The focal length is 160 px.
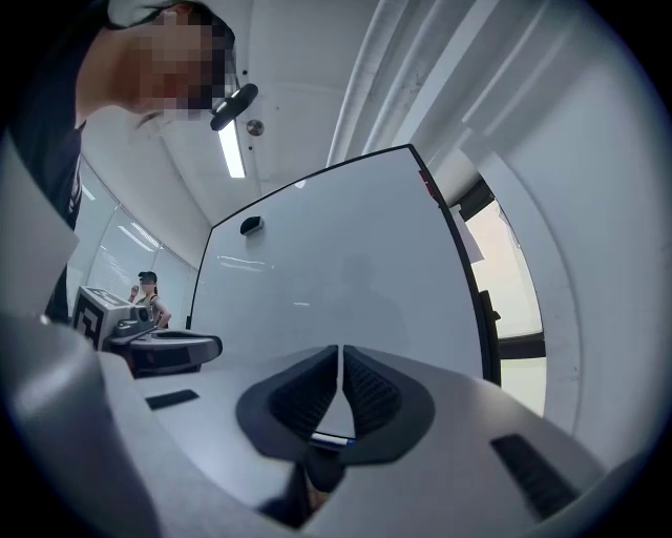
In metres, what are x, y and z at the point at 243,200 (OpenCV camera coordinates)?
(-1.795, -1.290, 2.582)

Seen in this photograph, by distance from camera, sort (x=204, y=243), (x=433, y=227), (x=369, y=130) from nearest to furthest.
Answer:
(x=433, y=227) < (x=369, y=130) < (x=204, y=243)

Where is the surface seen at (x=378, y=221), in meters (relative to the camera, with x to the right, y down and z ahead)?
(0.115, -0.136, 0.436)

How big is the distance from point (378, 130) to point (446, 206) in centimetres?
64.5

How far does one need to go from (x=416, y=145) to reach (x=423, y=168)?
20.50 inches

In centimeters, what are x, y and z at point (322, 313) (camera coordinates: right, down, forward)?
(-4.1, 11.9, 40.8)

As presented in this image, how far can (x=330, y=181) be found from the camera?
1.867 feet

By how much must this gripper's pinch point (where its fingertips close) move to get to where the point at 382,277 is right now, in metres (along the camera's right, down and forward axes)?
(0.116, -0.030, 0.273)

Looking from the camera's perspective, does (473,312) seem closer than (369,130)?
Yes

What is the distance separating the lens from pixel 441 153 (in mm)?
627

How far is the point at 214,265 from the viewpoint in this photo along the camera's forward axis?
0.702 meters

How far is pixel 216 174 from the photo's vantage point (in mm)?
2012

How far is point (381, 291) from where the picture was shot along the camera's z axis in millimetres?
371

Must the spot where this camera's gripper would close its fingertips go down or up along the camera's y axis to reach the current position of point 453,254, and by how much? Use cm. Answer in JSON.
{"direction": "up", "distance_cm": 8.6}

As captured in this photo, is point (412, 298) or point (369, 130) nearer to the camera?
point (412, 298)

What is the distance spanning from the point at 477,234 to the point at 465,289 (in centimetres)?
74.0

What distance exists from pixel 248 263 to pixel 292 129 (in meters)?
1.991

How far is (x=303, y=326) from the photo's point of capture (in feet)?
1.363

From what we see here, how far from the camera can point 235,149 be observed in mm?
1297

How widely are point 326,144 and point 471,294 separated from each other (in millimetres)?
2310

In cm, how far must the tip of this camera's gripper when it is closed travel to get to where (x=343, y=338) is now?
28.6

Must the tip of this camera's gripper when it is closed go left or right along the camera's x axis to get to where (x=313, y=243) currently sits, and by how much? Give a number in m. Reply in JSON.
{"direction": "left", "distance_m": 0.073}

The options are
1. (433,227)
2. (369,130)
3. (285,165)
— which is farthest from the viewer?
(285,165)

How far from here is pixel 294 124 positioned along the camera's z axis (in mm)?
1510

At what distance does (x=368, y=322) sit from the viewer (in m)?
0.359

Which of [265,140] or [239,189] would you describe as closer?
[265,140]

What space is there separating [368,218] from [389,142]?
0.653 metres
